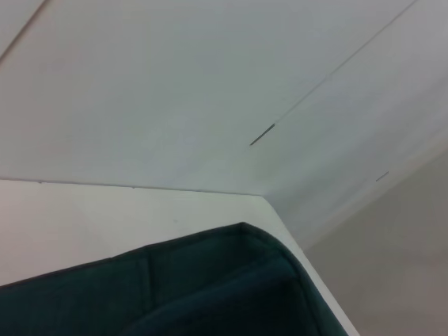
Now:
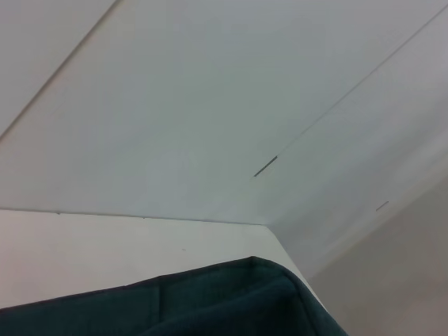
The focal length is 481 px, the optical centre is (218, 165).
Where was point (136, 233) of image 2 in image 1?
[125, 203]
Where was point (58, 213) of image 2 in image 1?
[41, 182]
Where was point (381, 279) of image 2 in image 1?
[378, 249]
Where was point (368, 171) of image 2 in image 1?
[368, 141]
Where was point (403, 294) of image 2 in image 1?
[400, 264]
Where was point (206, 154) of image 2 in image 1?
[199, 122]
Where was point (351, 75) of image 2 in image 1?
[353, 38]
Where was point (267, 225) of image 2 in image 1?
[263, 195]
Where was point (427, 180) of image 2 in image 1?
[428, 150]
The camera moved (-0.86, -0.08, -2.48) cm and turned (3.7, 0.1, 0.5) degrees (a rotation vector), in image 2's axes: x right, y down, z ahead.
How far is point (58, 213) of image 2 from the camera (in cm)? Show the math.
In image 1: (41, 182)
Lens distortion: small
Without the rotation = (41, 182) rotated by (-3.7, -0.1, -0.5) degrees = (40, 215)
Shift in x = 40 - 58 = -18 px
Pixels from centre = 40 - 218 = -178 px
Depth = (focal length * move right - pixels from centre * move ahead) / shift = (481 * (-0.86) - (-178) * (-2.48)) / (-18) = (-413.66 - 441.44) / (-18) = -855.1 / (-18) = 47.5 cm
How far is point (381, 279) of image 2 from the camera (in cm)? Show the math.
In image 1: (378, 249)
Lens distortion: small
Without the rotation = (378, 249) rotated by (-3.7, -0.1, -0.5) degrees = (380, 280)
Shift in x = 380 - 381 = -1 px, too small to triangulate
Estimated depth ≈ 165.4 cm
